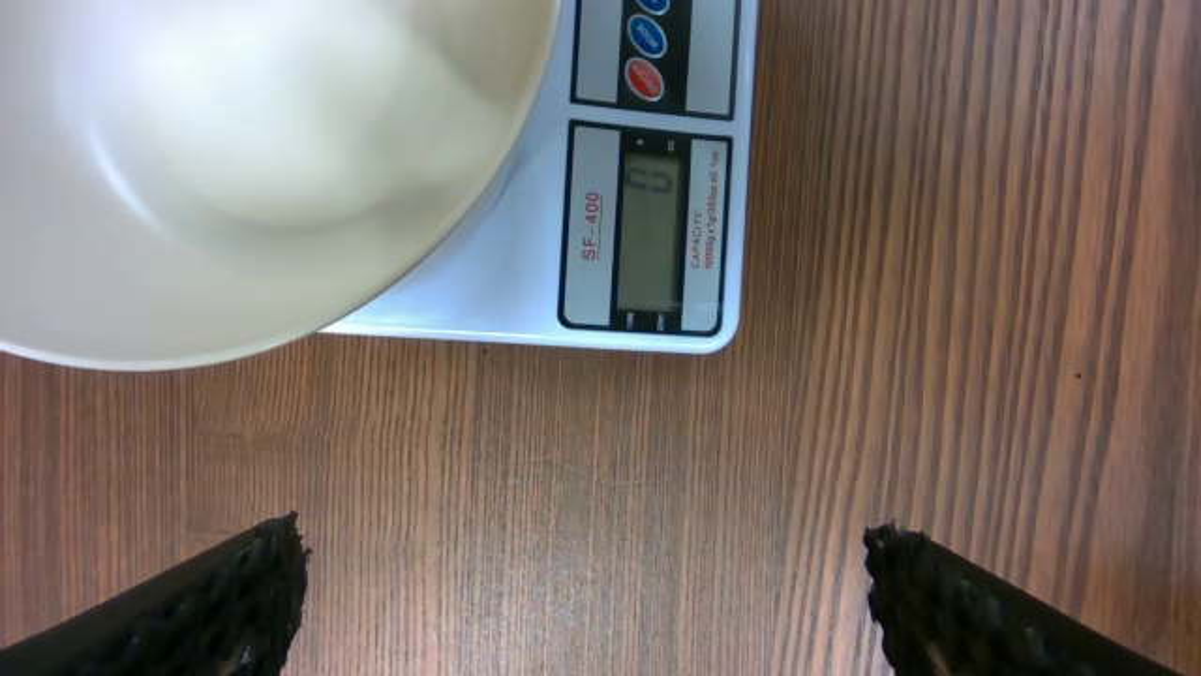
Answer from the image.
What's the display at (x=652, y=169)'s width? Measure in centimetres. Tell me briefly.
The breadth of the display at (x=652, y=169) is about 1.9cm.
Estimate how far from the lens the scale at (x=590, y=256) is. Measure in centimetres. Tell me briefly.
The scale at (x=590, y=256) lies at roughly 20.1cm from the camera.
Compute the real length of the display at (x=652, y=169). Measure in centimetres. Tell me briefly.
Along its longest axis, the display at (x=652, y=169) measures 5.2cm.
